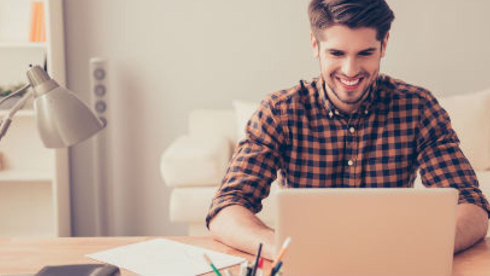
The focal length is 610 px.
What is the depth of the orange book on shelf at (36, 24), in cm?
323.6
